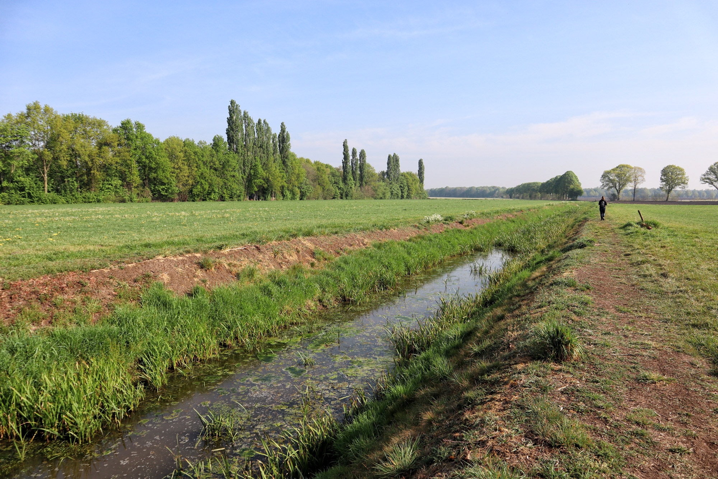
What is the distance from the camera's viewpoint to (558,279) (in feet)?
31.5

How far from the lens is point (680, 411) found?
12.5 feet

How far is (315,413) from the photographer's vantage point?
5.81m

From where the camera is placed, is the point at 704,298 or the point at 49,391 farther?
the point at 704,298

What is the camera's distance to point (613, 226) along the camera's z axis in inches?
917

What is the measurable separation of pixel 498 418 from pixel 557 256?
12624mm

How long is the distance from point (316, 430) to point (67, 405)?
164 inches

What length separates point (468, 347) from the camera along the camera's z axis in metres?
6.71

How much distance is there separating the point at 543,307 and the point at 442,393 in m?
3.95

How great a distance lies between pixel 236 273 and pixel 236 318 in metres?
2.56

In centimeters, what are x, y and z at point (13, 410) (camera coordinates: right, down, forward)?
(-544, 269, 519)

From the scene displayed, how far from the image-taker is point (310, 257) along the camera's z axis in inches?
558

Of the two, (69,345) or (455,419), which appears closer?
(455,419)

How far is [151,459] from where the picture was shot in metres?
4.92

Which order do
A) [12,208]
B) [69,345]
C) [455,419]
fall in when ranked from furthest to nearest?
[12,208], [69,345], [455,419]

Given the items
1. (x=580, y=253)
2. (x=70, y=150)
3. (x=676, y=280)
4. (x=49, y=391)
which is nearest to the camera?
(x=49, y=391)

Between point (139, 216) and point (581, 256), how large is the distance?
31243mm

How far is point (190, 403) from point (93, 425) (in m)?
1.47

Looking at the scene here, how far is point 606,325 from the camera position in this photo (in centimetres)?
643

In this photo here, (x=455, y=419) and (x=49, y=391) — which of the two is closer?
(x=455, y=419)

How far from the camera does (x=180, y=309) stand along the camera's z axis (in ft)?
28.4

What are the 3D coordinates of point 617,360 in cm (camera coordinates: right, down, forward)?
(395, 185, 504)

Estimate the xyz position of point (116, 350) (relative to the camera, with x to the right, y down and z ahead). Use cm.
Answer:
(-501, 228, 681)
